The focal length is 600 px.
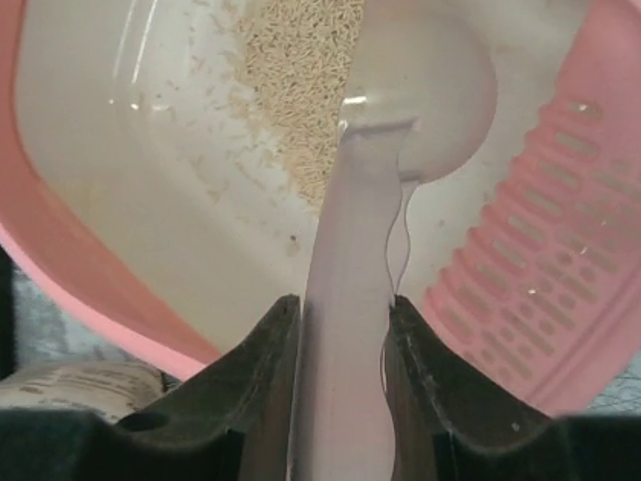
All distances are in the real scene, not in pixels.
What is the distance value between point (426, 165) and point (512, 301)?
3.43 inches

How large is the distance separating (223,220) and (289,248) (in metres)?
0.05

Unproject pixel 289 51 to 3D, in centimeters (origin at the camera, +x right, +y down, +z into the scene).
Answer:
(-1.8, -11.4, 35.9)

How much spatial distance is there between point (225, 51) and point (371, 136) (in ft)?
0.81

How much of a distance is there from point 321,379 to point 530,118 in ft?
0.70

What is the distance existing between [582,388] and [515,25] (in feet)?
0.58

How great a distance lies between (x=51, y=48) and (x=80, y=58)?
2.5cm

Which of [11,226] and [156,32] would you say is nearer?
[11,226]

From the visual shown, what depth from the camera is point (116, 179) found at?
41.5 cm

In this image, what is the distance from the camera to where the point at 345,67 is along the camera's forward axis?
0.34 metres

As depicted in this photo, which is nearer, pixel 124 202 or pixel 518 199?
pixel 518 199

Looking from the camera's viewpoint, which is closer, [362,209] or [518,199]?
[362,209]

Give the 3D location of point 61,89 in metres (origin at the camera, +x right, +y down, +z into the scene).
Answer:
(-0.167, -0.098, 0.393)

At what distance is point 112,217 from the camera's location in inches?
14.93

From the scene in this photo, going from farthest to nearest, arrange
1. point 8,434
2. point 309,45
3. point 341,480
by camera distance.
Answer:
point 309,45, point 341,480, point 8,434

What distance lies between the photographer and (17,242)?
290 millimetres

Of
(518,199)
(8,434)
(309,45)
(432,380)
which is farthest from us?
(309,45)

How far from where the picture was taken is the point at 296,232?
1.256ft

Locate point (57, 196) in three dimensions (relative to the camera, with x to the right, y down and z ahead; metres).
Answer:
(-0.157, -0.027, 0.364)

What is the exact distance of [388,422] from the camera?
5.03 inches

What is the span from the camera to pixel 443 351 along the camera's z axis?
10.4 centimetres

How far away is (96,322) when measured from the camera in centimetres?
27.7

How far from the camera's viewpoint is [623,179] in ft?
0.66
